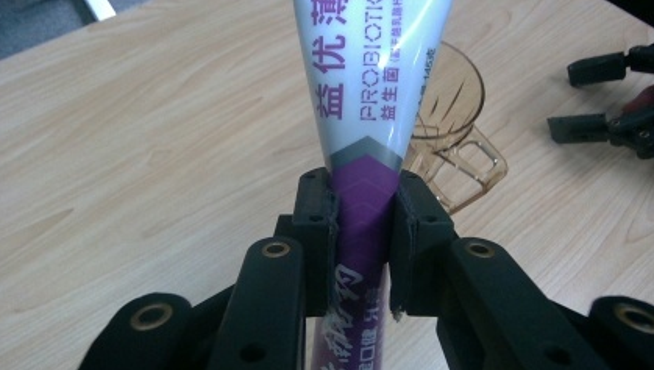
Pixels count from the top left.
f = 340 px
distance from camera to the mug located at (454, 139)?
18.5 cm
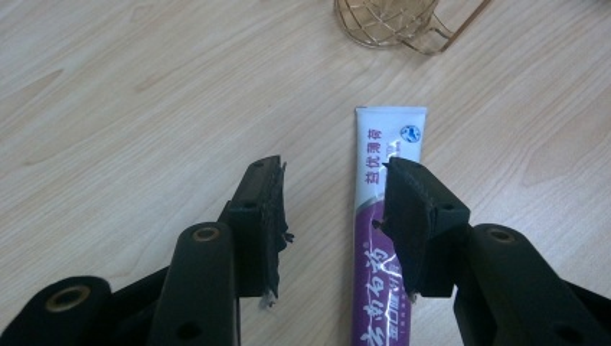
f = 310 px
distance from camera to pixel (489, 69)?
22.0 cm
